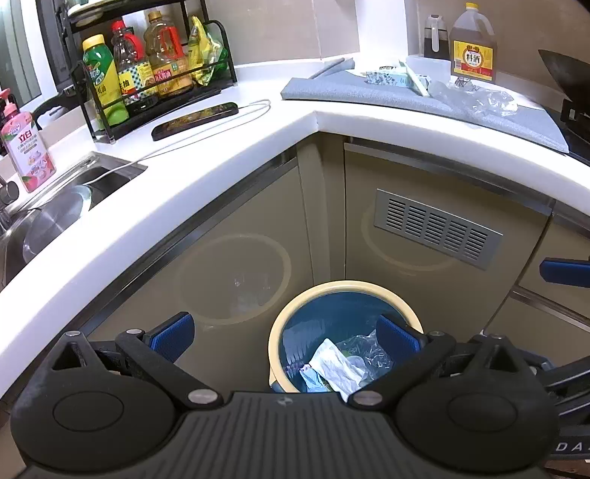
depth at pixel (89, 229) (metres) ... 0.245
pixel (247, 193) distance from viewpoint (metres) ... 0.368
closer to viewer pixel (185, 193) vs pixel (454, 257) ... pixel (185, 193)
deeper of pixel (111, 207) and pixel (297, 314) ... pixel (297, 314)
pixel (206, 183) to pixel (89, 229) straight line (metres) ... 0.144
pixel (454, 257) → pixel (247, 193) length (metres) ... 0.354
